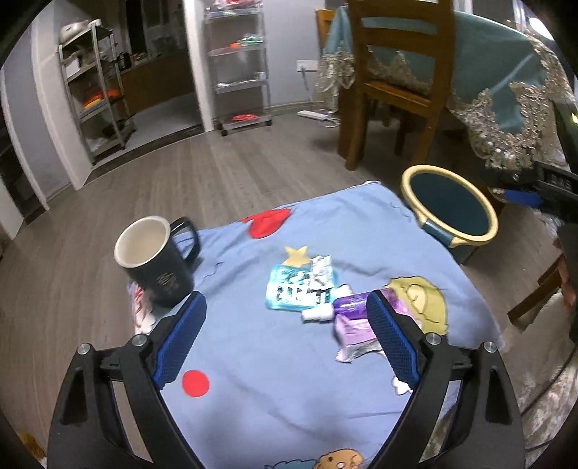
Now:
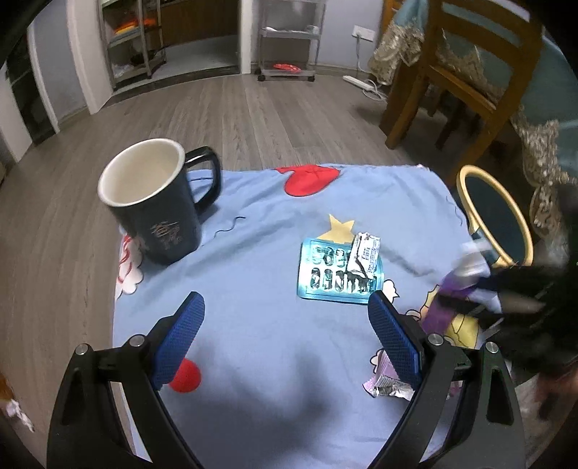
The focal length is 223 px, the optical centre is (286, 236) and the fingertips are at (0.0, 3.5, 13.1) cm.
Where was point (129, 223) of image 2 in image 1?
[141, 278]
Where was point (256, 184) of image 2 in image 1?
[227, 235]
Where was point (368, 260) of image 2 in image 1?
[324, 275]
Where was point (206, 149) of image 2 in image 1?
[183, 218]
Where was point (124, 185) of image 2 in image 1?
[133, 252]
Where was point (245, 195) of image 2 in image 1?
[220, 246]
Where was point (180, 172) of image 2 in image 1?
[169, 239]
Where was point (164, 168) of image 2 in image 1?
[157, 238]
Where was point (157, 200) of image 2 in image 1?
[157, 259]
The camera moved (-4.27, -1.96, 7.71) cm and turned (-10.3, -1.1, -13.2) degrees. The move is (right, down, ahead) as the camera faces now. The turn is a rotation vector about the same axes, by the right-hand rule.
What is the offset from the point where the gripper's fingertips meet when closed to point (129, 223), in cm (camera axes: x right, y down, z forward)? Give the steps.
In image 1: (141, 278)
Lens distortion: too large to triangulate
Estimated depth ≈ 14.9 cm
Right of the camera ≈ -12.8 cm
Down from the camera ≈ -1.0 cm
Offset = (right, down, depth) - fingertips = (-12.8, -1.0, 14.9) - (0.0, 3.5, 13.1) = (-12.8, -4.5, 1.8) cm
Is that point where the fingertips would close? no
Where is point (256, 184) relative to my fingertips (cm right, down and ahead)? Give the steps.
In image 1: (227, 235)
Lens distortion: too large to triangulate
Estimated depth ≈ 27.5 cm
Right of the camera ≈ -3.8 cm
Down from the camera ≈ -6.6 cm
Offset = (right, down, depth) - fingertips = (-3.8, -6.6, 27.5) - (0.0, 3.5, 13.1) = (-3.8, -10.1, 14.4) cm
Is that point where the fingertips would close? no
